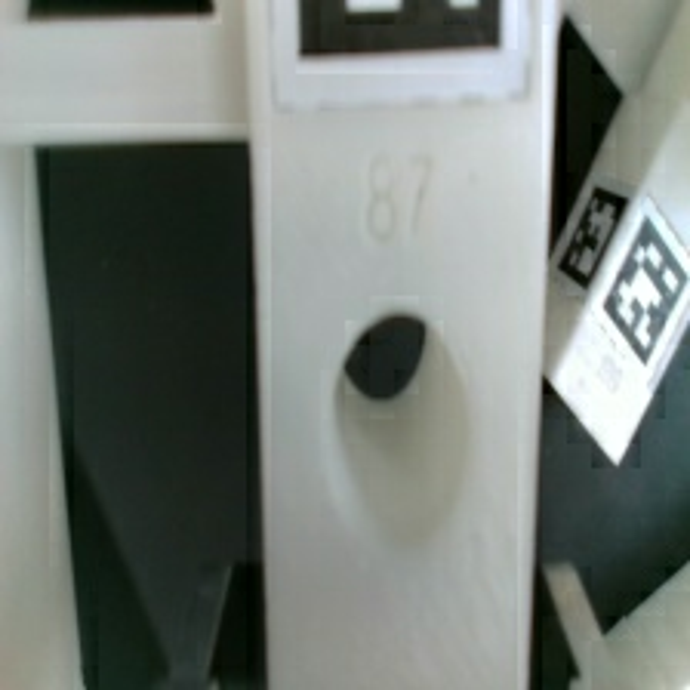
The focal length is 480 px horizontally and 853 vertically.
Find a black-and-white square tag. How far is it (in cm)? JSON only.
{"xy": [605, 211], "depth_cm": 16.1}
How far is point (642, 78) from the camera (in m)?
0.169
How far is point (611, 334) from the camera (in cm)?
15.6
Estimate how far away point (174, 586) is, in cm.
19.7
